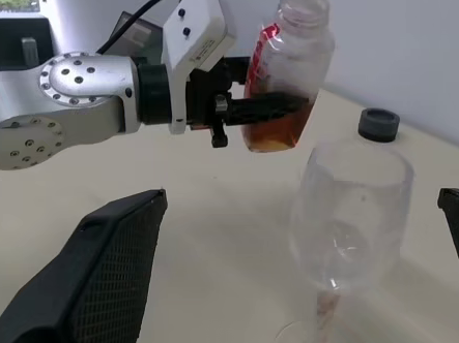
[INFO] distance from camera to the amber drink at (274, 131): 355 mm
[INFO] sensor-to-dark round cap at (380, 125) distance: 603 mm
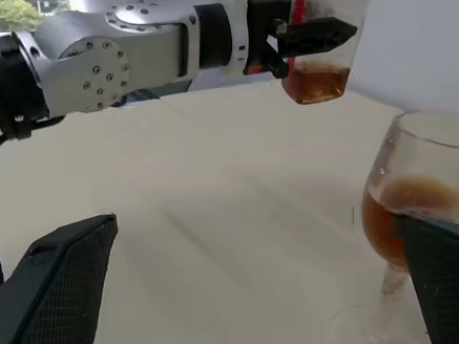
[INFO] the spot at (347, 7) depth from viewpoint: 311 mm
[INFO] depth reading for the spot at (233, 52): 298 mm
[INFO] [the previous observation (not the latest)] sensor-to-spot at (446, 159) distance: 574 mm
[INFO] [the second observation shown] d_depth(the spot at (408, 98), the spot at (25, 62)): 478 mm
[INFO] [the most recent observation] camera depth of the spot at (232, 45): 295 mm
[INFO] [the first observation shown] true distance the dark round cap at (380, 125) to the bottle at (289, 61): 353 mm
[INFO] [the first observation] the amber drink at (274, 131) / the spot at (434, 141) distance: 391 mm
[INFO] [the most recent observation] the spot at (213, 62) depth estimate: 300 mm
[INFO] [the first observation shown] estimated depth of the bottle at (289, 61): 302 mm
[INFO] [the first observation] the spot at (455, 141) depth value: 616 mm
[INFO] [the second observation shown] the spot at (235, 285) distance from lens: 316 mm
